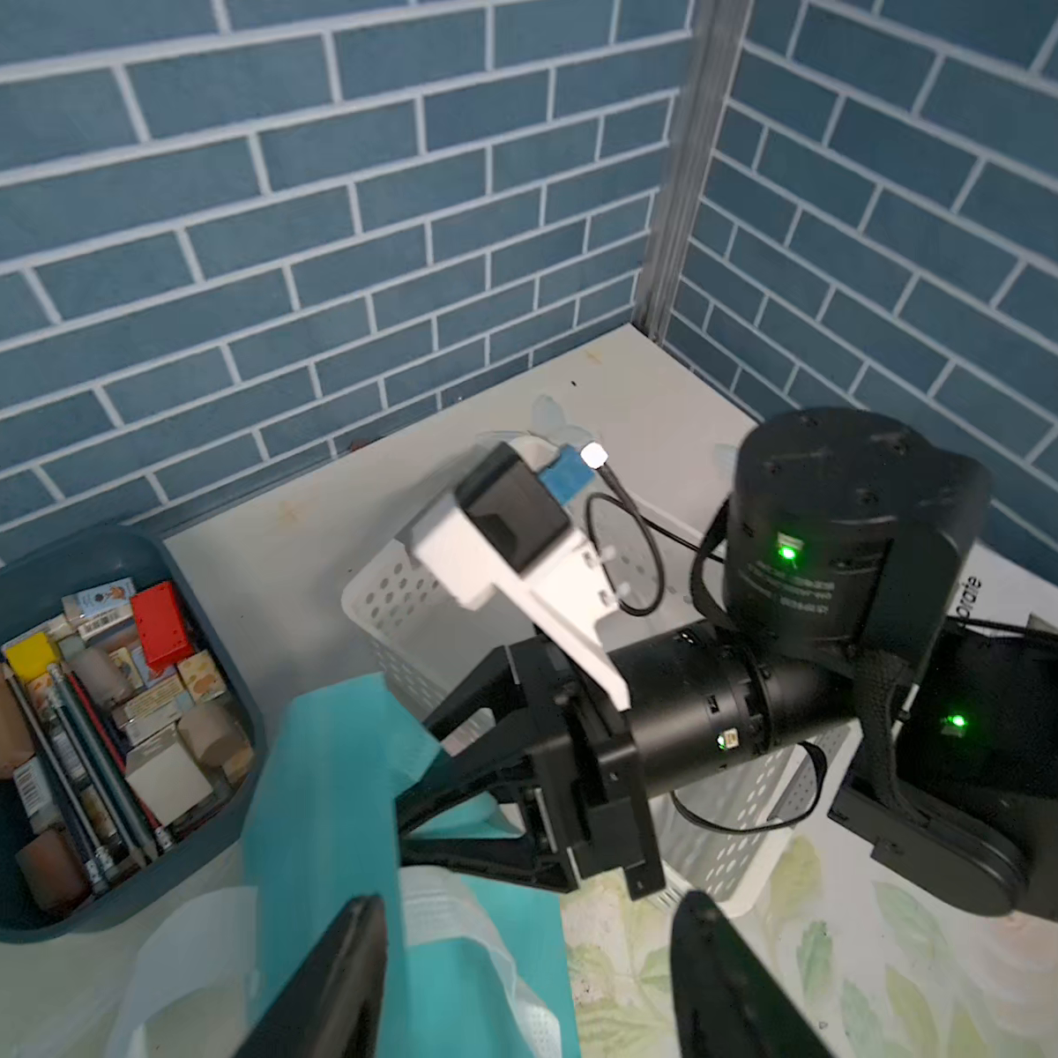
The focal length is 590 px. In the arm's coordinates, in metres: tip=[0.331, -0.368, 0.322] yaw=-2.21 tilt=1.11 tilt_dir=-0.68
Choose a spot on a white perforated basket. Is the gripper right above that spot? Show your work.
White perforated basket: pixel (397, 585)
Spot straight below the gripper: (480, 1002)
Error right in the image ≈ -0.075 m
Error up in the image ≈ 0.236 m
Image right, in the arm's axes = (cos(yaw), sin(yaw)) = (cos(-2.21), sin(-2.21)) = (-0.597, -0.803)
Image up, in the arm's axes = (-sin(yaw), cos(yaw)) = (0.803, -0.597)
Move = error right * image right + error up * image up = -0.075 * (-0.597, -0.803) + 0.236 * (0.803, -0.597) = (0.234, -0.081) m
Target = tip + move = (0.331, -0.368) + (0.234, -0.081) = (0.565, -0.449) m
Length of the move = sqrt(0.234^2 + (-0.081)^2) = 0.248 m
Lined up (within 0.02 m)? 0.248 >= 0.02, so no
